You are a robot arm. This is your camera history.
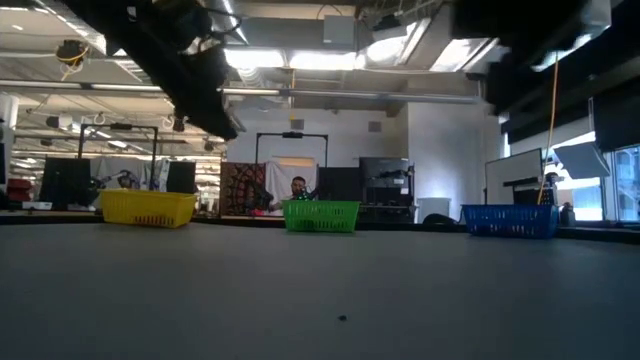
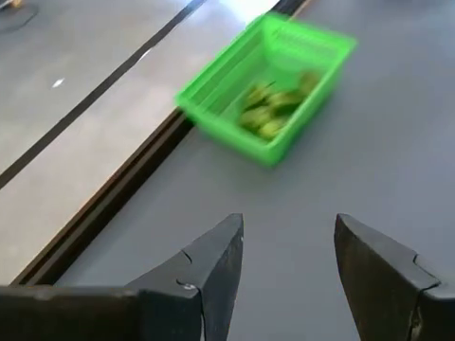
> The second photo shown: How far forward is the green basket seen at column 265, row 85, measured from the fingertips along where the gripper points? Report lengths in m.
0.243 m
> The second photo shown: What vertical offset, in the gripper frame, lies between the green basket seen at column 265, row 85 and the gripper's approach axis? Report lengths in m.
up by 0.032 m
